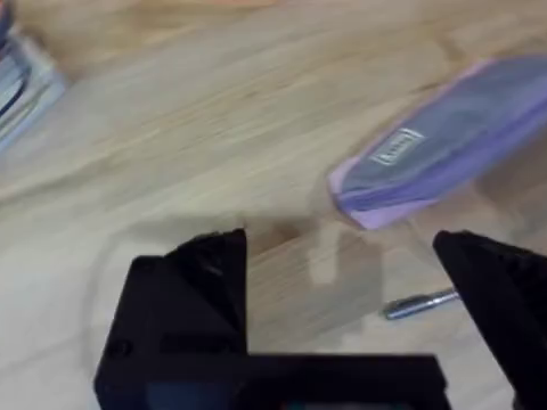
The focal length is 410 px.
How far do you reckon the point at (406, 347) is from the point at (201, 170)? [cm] 25.5 cm.
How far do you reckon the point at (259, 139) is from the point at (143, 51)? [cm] 14.2 cm.
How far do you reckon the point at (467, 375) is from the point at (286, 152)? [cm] 27.0 cm.
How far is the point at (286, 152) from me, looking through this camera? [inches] 15.9 in.
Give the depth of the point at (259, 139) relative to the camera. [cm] 40.3 cm.
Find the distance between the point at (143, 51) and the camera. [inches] 15.7 in.
